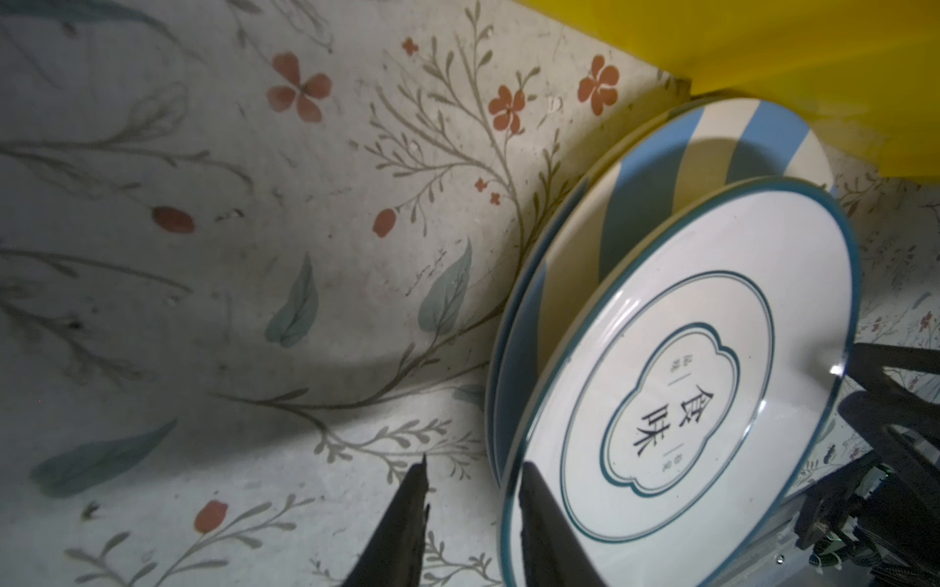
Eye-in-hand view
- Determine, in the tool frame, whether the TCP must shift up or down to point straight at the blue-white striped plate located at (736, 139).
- up
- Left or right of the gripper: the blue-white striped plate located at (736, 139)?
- right
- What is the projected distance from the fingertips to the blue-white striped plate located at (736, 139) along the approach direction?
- 0.072 m
